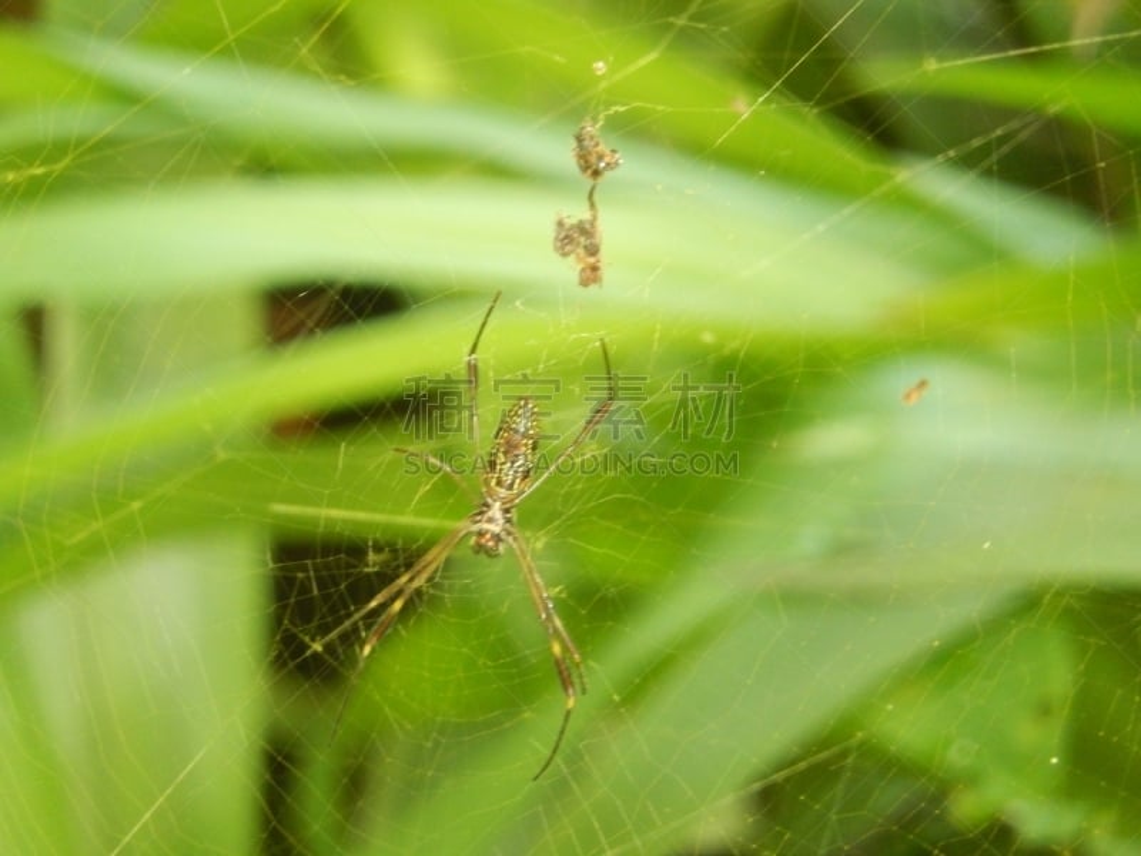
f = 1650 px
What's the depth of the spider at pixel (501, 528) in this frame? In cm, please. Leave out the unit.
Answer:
25.1
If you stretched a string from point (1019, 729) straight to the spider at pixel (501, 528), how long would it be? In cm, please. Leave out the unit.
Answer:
8.1
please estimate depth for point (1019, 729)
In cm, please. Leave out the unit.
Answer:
23.4
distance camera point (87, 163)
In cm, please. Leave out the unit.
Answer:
23.8
